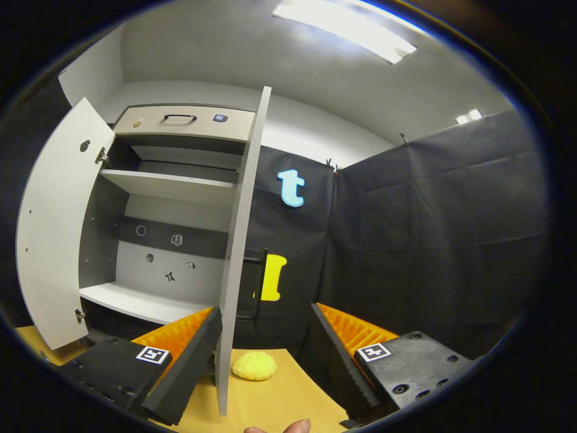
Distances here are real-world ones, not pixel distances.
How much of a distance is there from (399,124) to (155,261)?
3.434m

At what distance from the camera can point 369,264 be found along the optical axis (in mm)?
959

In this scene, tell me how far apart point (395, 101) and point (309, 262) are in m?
2.633

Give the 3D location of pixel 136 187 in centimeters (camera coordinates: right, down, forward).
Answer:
(-56.3, -12.8, 55.1)

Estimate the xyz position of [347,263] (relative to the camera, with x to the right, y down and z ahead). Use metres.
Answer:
(0.361, 0.311, 1.094)

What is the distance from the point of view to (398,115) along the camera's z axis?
7.062ft

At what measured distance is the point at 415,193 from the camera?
0.841 m

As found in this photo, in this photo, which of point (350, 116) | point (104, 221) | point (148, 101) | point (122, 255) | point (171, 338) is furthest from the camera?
point (350, 116)

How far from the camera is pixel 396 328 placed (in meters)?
0.650

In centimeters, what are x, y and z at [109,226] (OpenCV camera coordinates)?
(-66.4, 3.8, 48.9)

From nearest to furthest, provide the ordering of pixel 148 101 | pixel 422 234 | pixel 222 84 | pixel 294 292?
pixel 422 234
pixel 294 292
pixel 148 101
pixel 222 84

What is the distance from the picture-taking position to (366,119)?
96.41 inches

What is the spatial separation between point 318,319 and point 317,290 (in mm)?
1201

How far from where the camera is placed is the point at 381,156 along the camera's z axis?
3.678 feet

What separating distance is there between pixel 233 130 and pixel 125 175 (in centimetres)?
37.9

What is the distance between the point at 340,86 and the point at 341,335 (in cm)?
275.3

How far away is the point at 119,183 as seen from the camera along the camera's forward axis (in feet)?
1.592

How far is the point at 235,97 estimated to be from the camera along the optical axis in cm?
199.7

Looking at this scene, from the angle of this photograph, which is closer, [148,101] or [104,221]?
[104,221]

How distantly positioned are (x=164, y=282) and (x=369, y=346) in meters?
0.824

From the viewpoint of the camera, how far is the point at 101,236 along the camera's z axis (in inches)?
17.15

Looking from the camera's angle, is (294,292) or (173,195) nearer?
(173,195)
